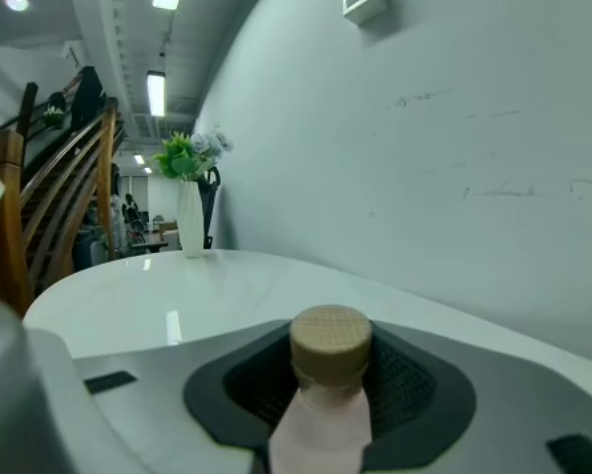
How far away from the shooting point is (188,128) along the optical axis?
3882 millimetres

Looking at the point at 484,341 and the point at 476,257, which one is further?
the point at 476,257

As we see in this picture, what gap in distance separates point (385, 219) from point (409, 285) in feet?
0.397

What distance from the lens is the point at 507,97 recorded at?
0.127 m

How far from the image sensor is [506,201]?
158 mm

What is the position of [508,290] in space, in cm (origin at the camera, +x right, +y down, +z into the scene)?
(26.0, 7.4, 16.2)

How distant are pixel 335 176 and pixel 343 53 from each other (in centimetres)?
28.8

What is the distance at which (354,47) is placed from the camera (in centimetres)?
31.4

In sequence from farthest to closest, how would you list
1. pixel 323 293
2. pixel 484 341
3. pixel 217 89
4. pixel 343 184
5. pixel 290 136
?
1. pixel 217 89
2. pixel 290 136
3. pixel 343 184
4. pixel 323 293
5. pixel 484 341

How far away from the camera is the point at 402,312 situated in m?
0.240

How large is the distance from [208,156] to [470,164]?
584mm

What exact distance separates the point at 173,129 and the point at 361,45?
16.146 ft

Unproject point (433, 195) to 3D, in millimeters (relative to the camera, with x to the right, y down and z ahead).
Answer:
(195, -60, 242)

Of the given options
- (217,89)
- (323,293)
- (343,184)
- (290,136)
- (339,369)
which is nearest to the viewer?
(339,369)

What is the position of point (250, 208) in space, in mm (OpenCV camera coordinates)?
(-197, -122, 876)

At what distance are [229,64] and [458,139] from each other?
5.652 ft

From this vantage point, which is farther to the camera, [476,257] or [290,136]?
[290,136]

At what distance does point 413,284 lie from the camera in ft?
0.938

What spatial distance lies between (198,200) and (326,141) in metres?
0.391

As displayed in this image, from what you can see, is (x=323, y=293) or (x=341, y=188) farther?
(x=341, y=188)

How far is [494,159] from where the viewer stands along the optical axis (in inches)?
6.36

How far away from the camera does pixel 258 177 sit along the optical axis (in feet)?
2.549

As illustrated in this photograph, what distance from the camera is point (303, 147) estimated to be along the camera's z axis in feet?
1.642
